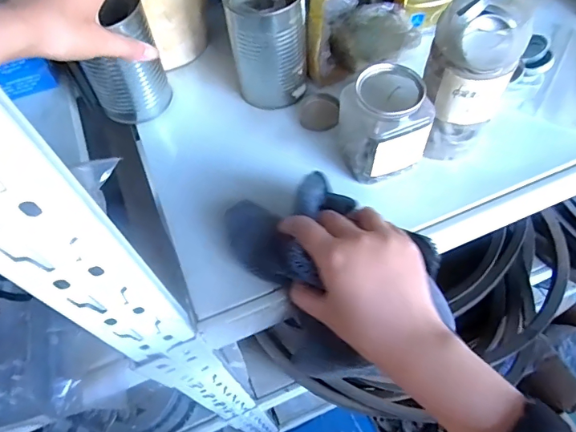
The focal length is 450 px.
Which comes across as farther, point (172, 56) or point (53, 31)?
point (172, 56)

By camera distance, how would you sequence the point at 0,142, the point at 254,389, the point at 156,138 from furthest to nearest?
the point at 254,389 → the point at 156,138 → the point at 0,142

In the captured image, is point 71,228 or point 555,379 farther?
point 555,379

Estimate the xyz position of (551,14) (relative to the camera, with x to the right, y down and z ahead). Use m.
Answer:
(0.301, -0.230, 0.506)

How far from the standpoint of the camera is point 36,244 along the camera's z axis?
200mm

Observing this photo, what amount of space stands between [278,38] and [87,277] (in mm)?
272

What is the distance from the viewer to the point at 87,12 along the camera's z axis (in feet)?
1.138

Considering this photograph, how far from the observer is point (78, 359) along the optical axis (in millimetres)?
339

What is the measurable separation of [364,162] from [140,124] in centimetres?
24.0

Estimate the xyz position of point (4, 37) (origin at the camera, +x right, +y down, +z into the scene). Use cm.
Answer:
(-18.3, -11.6, 29.2)

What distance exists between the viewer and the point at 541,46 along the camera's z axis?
0.423m

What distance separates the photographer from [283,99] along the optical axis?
46.0cm

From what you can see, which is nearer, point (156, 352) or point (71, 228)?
point (71, 228)

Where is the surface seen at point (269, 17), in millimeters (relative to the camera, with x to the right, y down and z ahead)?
(-15, -170, 382)

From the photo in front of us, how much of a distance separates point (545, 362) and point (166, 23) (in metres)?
1.118

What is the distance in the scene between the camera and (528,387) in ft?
3.610

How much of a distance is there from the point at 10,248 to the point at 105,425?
413 mm

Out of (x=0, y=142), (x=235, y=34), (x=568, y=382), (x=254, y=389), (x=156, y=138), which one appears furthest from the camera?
(x=568, y=382)

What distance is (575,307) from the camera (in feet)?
4.086

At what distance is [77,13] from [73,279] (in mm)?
220

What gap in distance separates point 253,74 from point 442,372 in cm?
31.5

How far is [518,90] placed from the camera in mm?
422

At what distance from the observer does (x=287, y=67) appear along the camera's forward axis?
0.434 m
